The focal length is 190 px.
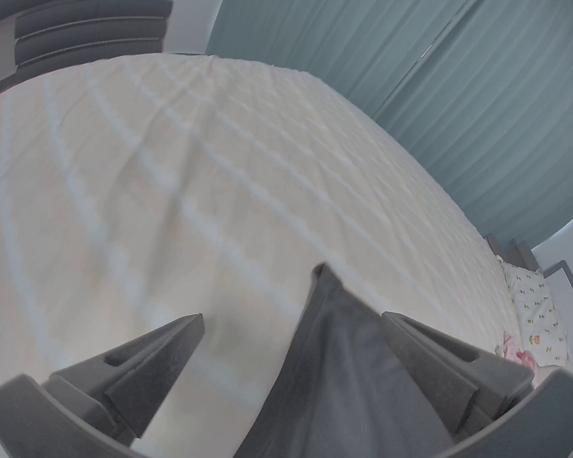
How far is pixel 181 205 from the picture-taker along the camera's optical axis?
15.7 cm

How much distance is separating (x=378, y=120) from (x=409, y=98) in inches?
9.83

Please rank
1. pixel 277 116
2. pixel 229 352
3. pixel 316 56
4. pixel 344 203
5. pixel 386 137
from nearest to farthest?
pixel 229 352 < pixel 344 203 < pixel 277 116 < pixel 386 137 < pixel 316 56

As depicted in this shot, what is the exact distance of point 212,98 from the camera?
285 millimetres

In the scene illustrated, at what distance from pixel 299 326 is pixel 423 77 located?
144.0 cm

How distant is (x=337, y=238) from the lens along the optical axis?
0.23 metres

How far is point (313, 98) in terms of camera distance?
0.56m

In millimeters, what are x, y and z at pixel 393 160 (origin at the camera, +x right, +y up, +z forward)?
(353, 224, 566)

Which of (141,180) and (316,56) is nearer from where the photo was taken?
(141,180)

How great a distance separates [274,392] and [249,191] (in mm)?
182

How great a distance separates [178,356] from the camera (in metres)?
0.07

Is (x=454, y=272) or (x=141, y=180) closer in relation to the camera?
(x=141, y=180)

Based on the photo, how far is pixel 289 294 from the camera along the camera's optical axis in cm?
16.2

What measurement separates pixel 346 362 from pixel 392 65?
1.46m

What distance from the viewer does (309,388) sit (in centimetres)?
11.9

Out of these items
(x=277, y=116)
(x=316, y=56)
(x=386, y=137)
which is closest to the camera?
(x=277, y=116)

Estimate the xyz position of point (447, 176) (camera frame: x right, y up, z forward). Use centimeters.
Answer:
(110.6, 35.4, 105.6)

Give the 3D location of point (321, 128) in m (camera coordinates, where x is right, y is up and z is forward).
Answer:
(0.080, 0.233, 0.412)

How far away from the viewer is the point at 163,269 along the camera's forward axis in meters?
0.12

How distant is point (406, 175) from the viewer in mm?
550

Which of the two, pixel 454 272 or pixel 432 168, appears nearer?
pixel 454 272

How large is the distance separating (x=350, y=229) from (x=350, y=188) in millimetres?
96

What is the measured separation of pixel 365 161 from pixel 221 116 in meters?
0.33
